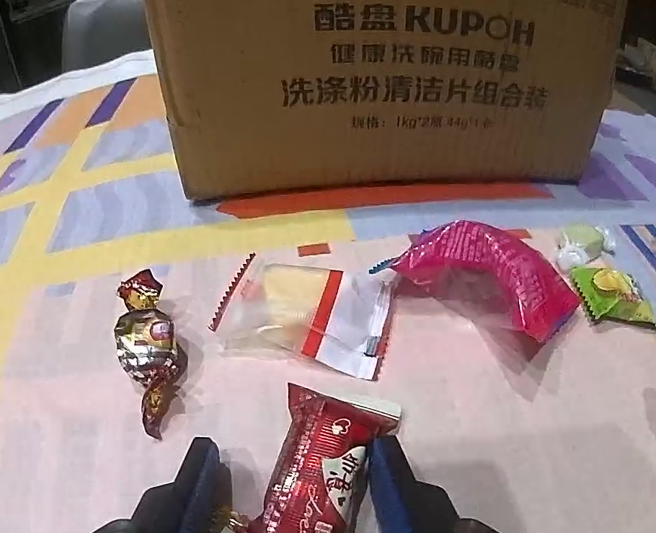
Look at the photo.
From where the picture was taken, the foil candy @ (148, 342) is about 13.2 cm away.
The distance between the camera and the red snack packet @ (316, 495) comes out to 9.5 cm.
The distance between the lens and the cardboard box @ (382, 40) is 16.9 cm.
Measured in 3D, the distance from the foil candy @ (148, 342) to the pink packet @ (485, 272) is 11.3 cm.
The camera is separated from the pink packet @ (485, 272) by 14.3 cm.
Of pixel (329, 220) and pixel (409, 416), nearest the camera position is pixel (409, 416).
